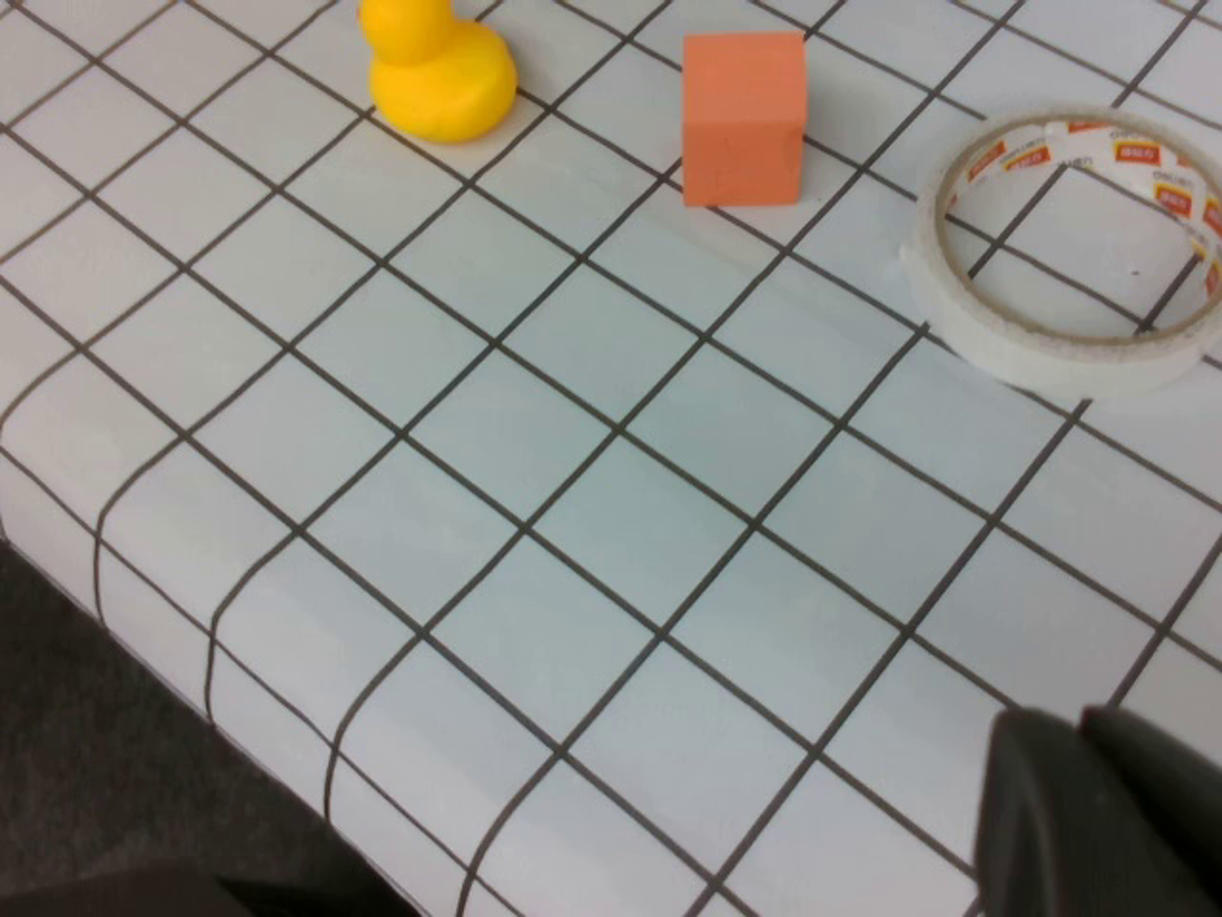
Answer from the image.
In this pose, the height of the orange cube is 3.7 cm.
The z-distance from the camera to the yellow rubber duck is 36.6 cm.
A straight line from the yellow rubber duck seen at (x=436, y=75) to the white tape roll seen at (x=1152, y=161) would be 22.0 cm long.
